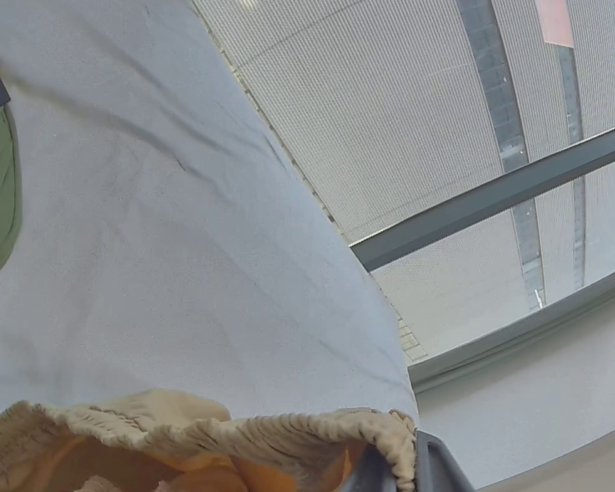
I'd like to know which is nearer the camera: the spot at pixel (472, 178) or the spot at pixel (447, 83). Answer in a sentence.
The spot at pixel (447, 83) is closer.
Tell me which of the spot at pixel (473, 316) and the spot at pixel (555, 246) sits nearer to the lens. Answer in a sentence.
That's the spot at pixel (555, 246).
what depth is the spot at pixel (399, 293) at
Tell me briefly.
About 5.5 feet from the camera.
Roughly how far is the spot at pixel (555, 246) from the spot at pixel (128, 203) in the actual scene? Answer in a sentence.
I get 6.3 feet.
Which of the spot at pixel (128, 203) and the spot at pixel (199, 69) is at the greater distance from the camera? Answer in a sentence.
That would be the spot at pixel (199, 69).
